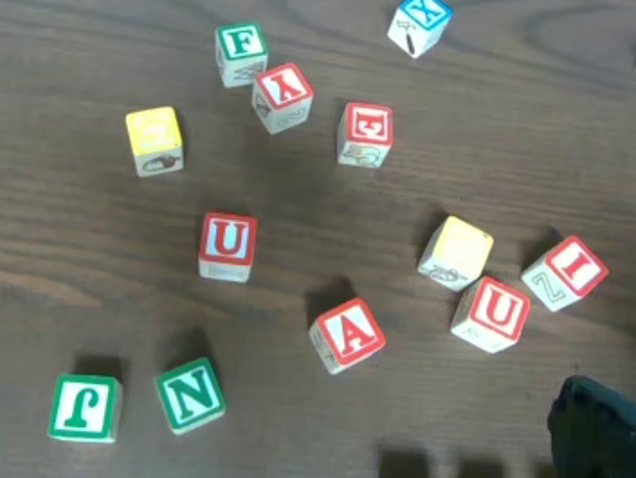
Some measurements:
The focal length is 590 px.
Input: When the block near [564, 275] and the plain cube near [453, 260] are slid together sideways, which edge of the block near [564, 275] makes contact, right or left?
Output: Left
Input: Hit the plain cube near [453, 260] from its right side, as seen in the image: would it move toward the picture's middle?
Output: Yes
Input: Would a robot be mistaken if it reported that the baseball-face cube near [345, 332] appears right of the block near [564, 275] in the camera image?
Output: Yes
